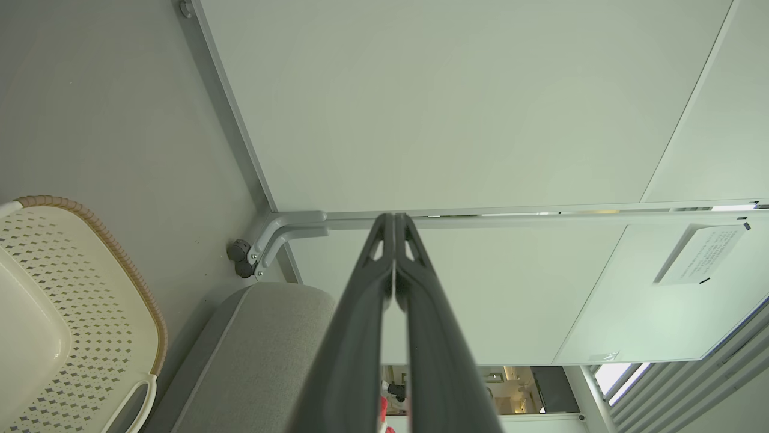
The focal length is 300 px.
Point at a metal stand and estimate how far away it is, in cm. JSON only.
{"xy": [284, 229], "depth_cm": 98.3}
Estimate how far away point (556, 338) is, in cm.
132.2
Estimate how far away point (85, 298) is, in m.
0.393
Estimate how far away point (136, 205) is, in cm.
54.2
